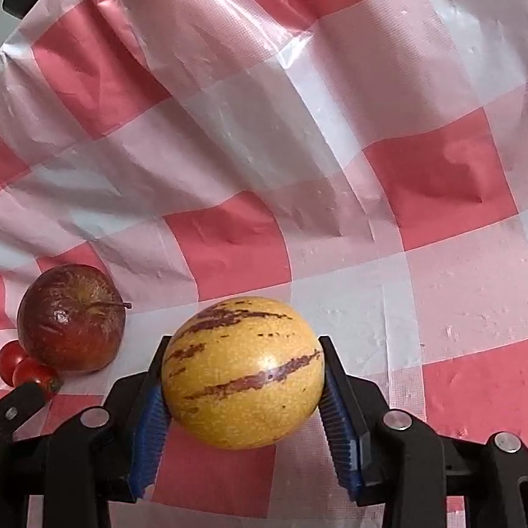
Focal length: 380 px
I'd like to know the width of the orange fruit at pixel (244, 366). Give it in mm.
45 millimetres
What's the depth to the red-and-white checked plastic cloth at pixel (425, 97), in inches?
4.7 inches
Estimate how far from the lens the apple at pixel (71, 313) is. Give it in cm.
18.5 centimetres
